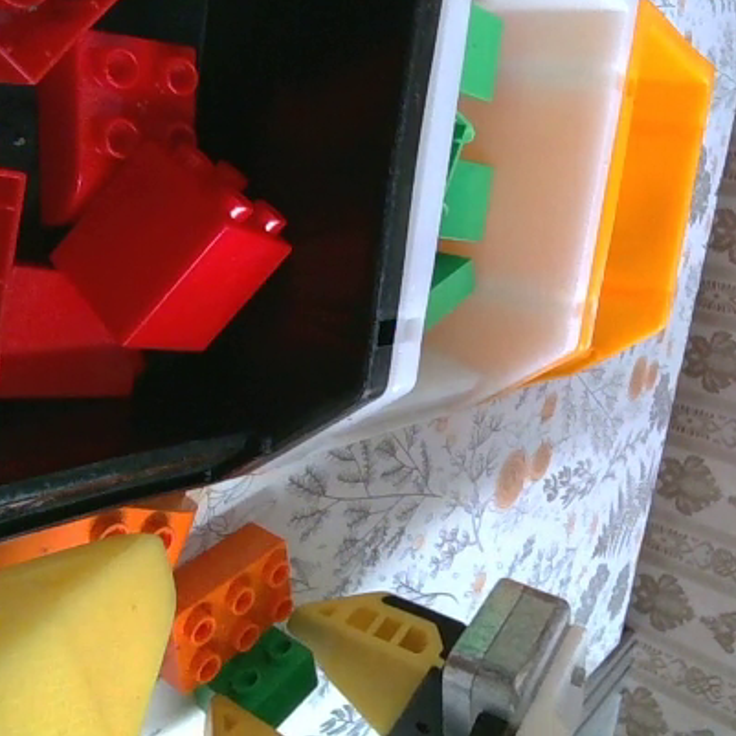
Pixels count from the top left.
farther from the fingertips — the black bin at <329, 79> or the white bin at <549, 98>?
the white bin
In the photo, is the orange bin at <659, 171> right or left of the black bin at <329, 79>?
right
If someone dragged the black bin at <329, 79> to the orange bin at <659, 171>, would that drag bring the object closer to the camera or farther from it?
farther
